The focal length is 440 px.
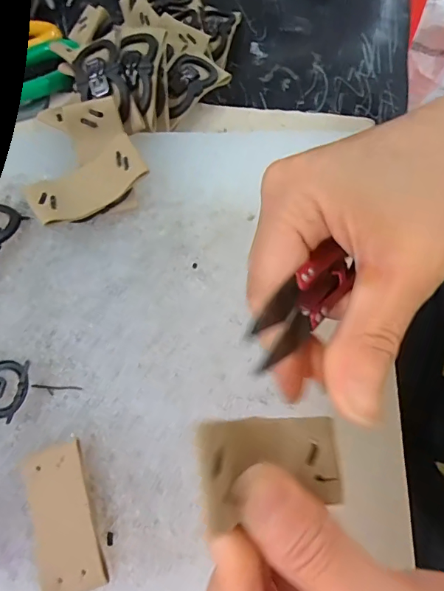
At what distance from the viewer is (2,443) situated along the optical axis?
0.203 m

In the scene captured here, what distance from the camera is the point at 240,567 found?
115 mm

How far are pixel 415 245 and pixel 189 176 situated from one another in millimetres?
142

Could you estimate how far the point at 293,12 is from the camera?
331mm

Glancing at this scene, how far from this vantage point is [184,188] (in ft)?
0.788

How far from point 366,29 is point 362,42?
1.3cm

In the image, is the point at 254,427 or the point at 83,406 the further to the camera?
the point at 83,406

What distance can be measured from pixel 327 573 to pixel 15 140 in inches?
10.18

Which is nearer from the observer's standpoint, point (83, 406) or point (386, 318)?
point (386, 318)

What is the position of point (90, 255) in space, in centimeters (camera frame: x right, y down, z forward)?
(-6.9, -2.1, 22.9)

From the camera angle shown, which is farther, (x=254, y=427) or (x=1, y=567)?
(x=1, y=567)

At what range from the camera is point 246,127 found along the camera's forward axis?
0.276 metres

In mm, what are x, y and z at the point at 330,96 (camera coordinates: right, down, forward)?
(76, -140, 306)

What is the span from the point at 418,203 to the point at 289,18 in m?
0.267

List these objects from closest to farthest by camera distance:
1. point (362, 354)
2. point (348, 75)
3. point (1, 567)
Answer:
point (362, 354) → point (1, 567) → point (348, 75)

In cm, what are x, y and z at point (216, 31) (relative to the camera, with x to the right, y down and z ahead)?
(-0.4, -19.1, 31.5)

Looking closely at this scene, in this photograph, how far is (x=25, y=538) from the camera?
0.191m

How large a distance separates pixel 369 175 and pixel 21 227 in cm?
18.1

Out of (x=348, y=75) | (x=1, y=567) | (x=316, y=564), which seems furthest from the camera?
(x=348, y=75)

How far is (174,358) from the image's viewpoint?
212 millimetres

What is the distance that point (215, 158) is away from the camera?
0.245m

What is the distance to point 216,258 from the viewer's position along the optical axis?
0.227 meters

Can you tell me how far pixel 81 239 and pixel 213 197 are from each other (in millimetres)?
74
